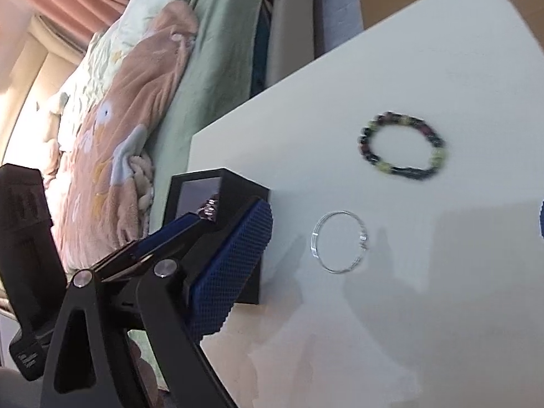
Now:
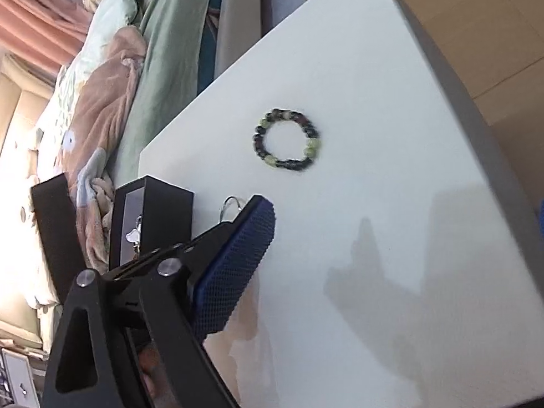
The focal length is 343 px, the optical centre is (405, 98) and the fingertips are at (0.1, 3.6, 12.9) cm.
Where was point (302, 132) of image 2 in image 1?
[425, 140]
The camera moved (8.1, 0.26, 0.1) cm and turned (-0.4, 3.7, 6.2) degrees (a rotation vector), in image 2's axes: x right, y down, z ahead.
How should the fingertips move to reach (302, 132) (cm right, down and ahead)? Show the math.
Same point in image 1: (425, 140)
Lens distortion: small
With the camera's turn undone = (425, 140) rotated by (0.4, -3.7, -6.2) degrees = (407, 136)
Parallax in x = 407 - 302 = 105 px
Pixels from centre = 407 - 405 = 2 px
Depth = (focal length × move right - pixels from centre × move ahead) / parallax = (343 × 8.1 - 2 × 0.1) / 105 = (2778.3 - 0.2) / 105 = 2778.1 / 105 = 26.5 cm
Right of the camera ≈ -8.3 cm
Down from the camera ≈ 2.7 cm
Offset = (right, down, depth) - fingertips = (-8.3, 2.7, 26.5) - (0.1, 3.6, 12.9) = (-8.4, -0.9, 13.6) cm
Would closing now pinch that exact spot? no
